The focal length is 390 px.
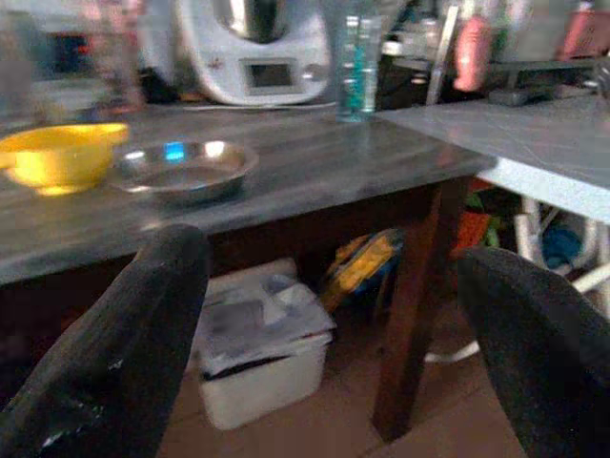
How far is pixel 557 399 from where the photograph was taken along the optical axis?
6.6 centimetres

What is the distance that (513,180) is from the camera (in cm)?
54.5

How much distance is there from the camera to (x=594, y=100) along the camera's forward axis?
3.005 ft

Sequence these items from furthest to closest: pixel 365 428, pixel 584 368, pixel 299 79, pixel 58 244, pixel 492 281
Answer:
1. pixel 365 428
2. pixel 299 79
3. pixel 58 244
4. pixel 492 281
5. pixel 584 368

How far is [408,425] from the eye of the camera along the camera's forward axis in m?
0.946

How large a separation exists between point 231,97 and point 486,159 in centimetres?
47.0

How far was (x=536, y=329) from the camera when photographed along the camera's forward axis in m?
0.071

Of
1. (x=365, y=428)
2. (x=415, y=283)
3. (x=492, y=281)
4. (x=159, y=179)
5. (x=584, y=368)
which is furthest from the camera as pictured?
(x=365, y=428)

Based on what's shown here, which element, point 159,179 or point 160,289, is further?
point 159,179

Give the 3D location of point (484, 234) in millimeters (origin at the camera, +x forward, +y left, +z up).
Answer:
(1145, -523, -18)

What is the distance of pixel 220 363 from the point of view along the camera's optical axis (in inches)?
31.36

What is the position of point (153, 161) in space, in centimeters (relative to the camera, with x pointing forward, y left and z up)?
(45.3, 18.3, 7.8)

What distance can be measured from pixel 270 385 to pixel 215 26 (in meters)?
0.785

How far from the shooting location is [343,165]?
504 millimetres

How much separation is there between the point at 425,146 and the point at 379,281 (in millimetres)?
531

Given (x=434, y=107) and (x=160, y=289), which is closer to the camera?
(x=160, y=289)

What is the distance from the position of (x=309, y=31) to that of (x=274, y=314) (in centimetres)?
63.2

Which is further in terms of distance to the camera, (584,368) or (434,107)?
(434,107)

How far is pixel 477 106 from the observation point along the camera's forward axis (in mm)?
857

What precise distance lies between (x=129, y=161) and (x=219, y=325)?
53.8 centimetres

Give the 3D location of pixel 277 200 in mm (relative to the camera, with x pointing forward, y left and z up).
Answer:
(411, 33, 29)

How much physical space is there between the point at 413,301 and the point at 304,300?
1.084ft

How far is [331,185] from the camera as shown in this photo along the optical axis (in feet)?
1.466
